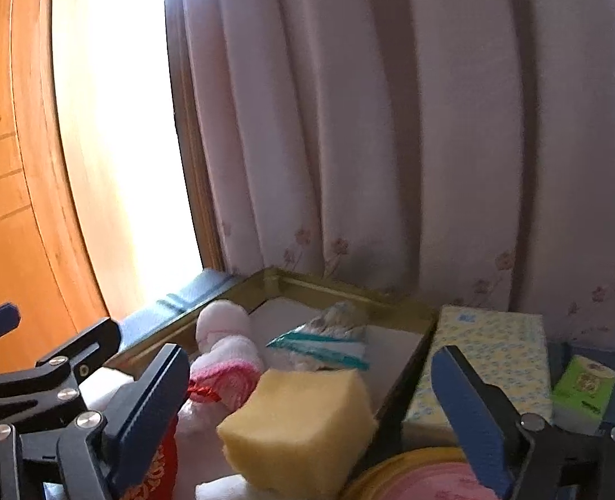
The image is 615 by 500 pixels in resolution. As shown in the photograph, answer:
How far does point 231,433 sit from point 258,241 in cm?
28.6

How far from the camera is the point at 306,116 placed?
0.328 metres

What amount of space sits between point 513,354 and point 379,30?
0.274 metres

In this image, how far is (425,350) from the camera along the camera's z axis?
236mm

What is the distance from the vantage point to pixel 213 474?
18.7cm

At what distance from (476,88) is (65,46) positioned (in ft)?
4.129

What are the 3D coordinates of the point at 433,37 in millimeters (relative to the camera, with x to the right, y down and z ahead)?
(98, -166, 220)

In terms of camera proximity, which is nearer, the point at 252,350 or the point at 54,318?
the point at 252,350

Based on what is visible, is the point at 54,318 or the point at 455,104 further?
the point at 54,318

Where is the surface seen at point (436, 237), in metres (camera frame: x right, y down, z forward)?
(0.119, -0.012, 0.305)

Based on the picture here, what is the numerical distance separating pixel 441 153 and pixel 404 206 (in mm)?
66

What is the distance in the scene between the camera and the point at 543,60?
0.191m

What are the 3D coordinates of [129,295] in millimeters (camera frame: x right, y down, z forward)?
(-691, 173, 1210)

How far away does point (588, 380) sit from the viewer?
188mm

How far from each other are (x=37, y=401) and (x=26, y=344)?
1123 millimetres

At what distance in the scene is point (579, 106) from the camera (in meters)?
0.187

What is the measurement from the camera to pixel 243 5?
0.272 m

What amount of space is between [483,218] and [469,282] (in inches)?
2.64

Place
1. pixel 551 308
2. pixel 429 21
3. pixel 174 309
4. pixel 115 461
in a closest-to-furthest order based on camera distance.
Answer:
1. pixel 115 461
2. pixel 429 21
3. pixel 551 308
4. pixel 174 309

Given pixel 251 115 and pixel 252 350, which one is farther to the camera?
pixel 251 115

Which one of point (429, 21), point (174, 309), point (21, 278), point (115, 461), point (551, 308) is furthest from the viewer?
point (21, 278)

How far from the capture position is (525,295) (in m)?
0.287

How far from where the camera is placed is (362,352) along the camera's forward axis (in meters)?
0.217
